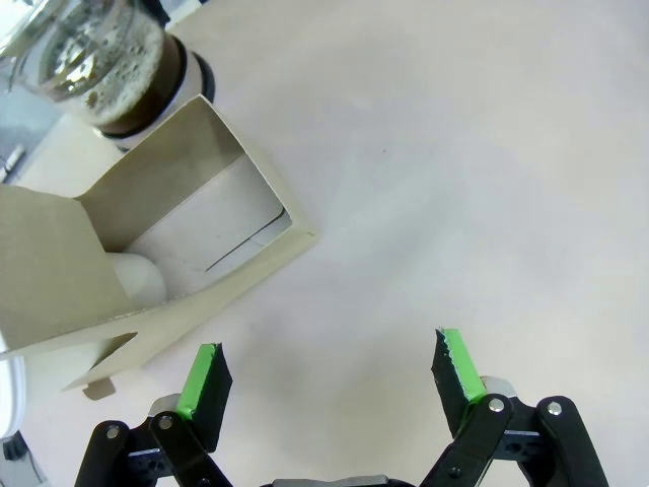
the carrier located at (152, 232) distance from lens: 26.4 cm
3D distance between pixel (384, 277) and the carrier located at (152, 232): 17.8 cm
range to pixel (356, 114): 24.8 cm
distance camera to pixel (384, 277): 23.7 cm
range to pixel (594, 109): 22.0 cm
lens-to-pixel (597, 99) distance: 22.0 cm
sensor-to-pixel (464, 182) distance: 23.3 cm
Distance (pixel (356, 114), pixel (597, 99)): 20.2 cm
